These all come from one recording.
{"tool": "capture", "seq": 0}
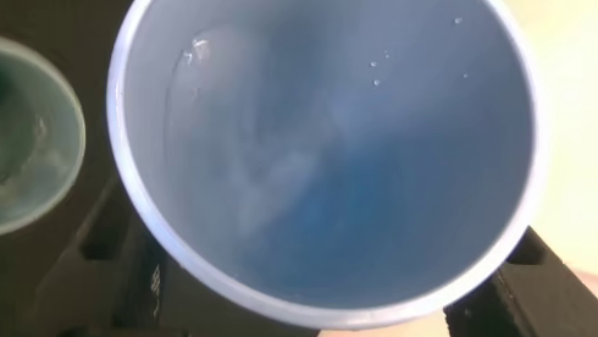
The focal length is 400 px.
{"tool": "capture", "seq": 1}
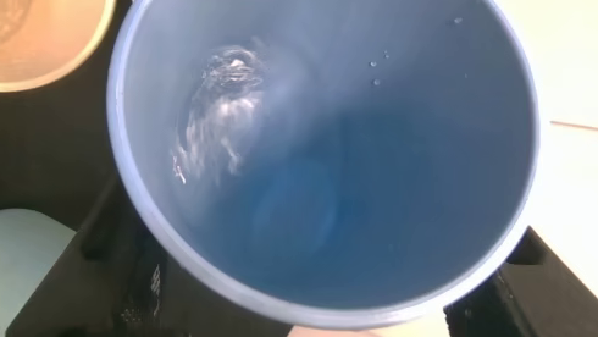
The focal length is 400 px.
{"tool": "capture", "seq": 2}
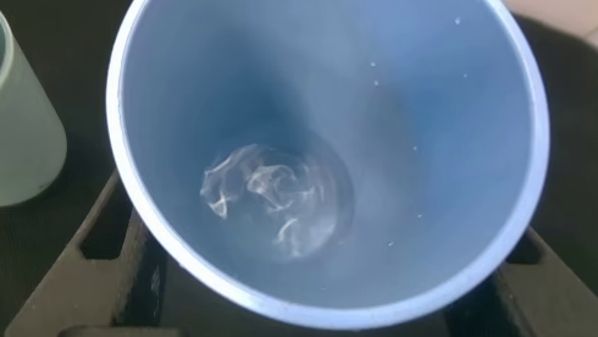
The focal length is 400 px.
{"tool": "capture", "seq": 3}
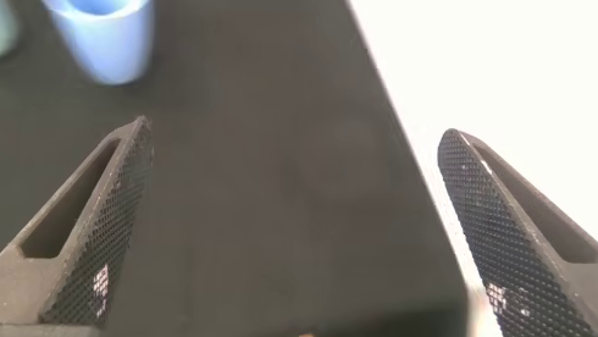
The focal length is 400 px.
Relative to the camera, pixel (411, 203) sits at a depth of 0.410 m.
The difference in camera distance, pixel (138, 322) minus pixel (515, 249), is 0.212 m.
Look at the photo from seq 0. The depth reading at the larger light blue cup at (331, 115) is 0.132 m.
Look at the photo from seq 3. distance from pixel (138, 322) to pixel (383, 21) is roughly 0.439 m
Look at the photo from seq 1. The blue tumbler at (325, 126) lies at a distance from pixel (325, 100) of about 0.009 m.
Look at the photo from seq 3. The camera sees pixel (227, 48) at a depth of 0.448 m.
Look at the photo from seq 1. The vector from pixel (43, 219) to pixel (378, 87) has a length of 0.198 m.
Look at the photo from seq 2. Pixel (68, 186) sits 0.225 m from the camera.
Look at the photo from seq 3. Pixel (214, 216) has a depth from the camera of 0.358 m.
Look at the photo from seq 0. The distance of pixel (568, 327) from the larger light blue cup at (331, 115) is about 0.083 m.
